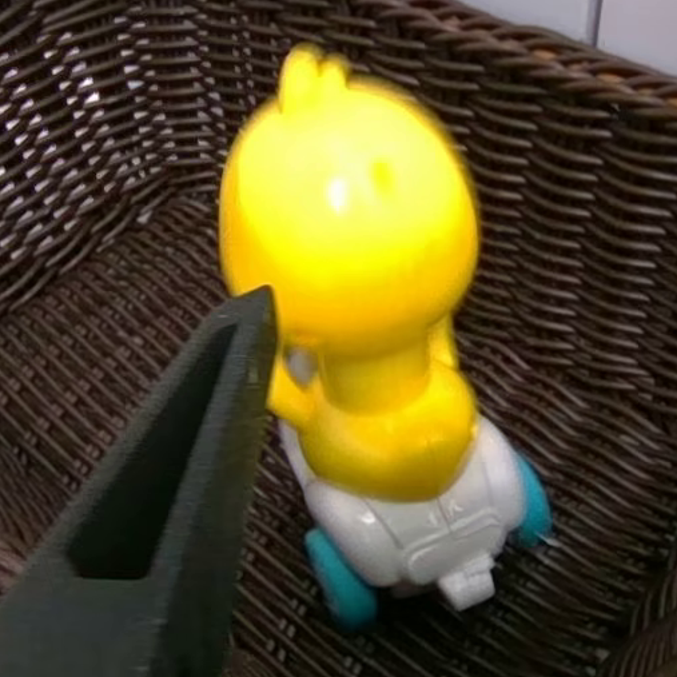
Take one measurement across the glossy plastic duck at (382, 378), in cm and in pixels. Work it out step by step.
Actual size ≈ 13.1 cm
Endpoints: (303, 47), (433, 587)
Size in the image = √((433 - 303)² + (587 - 47)²) = 555 px
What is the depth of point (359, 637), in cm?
23.3
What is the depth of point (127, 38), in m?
0.314
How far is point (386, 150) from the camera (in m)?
0.174
